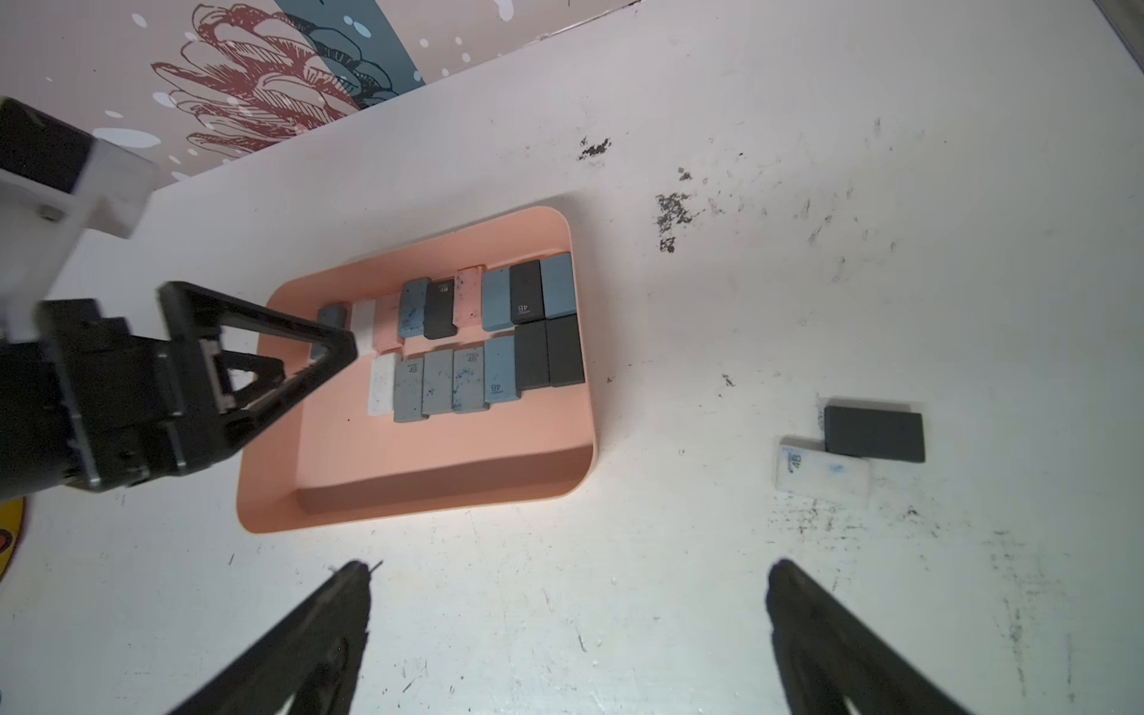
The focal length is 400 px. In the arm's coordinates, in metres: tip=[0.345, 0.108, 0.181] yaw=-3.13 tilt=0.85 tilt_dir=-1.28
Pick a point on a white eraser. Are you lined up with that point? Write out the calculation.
White eraser: at (821, 475)
Going straight down, the gripper lands at: (653, 537)
Offset right in the picture ≈ 0.095 m
Offset up in the picture ≈ 0.033 m
Picture right, in the arm's axes = (cos(yaw), sin(yaw)) = (cos(-3.13), sin(-3.13)) = (-1.000, -0.012)
Picture up, in the arm's axes = (-sin(yaw), cos(yaw)) = (0.012, -1.000)
Move = offset right * picture right + offset up * picture up = 0.095 * (-1.000, -0.012) + 0.033 * (0.012, -1.000) = (-0.095, -0.034) m
New position = tip + move = (0.345, 0.108) + (-0.095, -0.034) = (0.250, 0.074) m
Distance to move = sqrt((-0.095)^2 + (-0.034)^2) = 0.101 m
Lined up (within 0.02 m)? 0.101 >= 0.02, so no
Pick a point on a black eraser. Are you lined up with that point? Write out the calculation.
Black eraser: at (873, 433)
Going straight down, the gripper lands at: (653, 537)
Offset right in the picture ≈ 0.125 m
Offset up in the picture ≈ 0.053 m
Picture right, in the arm's axes = (cos(yaw), sin(yaw)) = (cos(-3.13), sin(-3.13)) = (-1.000, -0.012)
Picture up, in the arm's axes = (-sin(yaw), cos(yaw)) = (0.012, -1.000)
Move = offset right * picture right + offset up * picture up = 0.125 * (-1.000, -0.012) + 0.053 * (0.012, -1.000) = (-0.124, -0.054) m
New position = tip + move = (0.345, 0.108) + (-0.124, -0.054) = (0.221, 0.054) m
Distance to move = sqrt((-0.124)^2 + (-0.054)^2) = 0.135 m
Lined up (within 0.02 m)? 0.135 >= 0.02, so no
